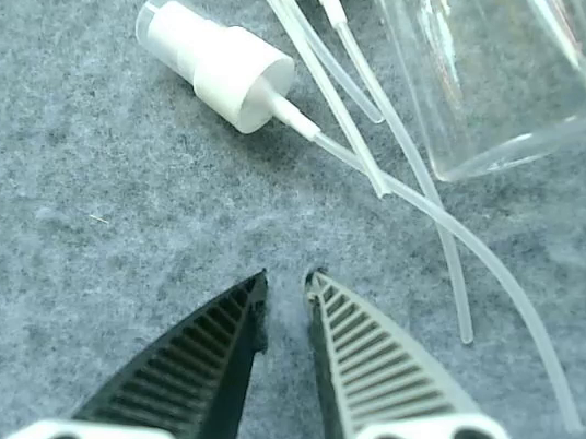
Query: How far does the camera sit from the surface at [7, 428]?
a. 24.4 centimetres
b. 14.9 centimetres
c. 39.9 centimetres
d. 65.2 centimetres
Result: b
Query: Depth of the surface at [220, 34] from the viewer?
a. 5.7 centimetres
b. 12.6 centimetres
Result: b
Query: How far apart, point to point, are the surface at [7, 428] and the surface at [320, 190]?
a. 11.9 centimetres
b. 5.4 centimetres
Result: a
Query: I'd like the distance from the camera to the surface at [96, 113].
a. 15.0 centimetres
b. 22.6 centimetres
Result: a
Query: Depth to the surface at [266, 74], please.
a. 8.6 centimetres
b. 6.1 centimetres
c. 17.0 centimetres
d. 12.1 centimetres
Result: d
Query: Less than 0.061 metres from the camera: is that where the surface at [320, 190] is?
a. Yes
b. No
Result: b
